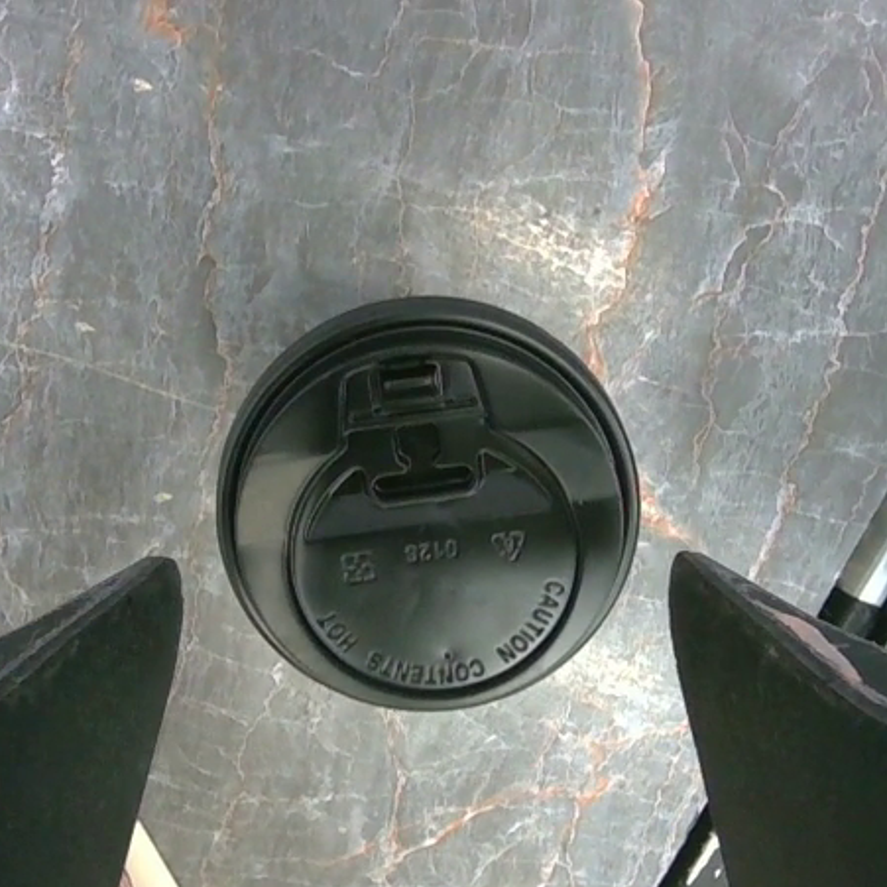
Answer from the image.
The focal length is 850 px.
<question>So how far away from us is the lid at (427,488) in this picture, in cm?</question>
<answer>About 16.7 centimeters.</answer>
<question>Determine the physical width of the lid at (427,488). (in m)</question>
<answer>About 0.084 meters.</answer>
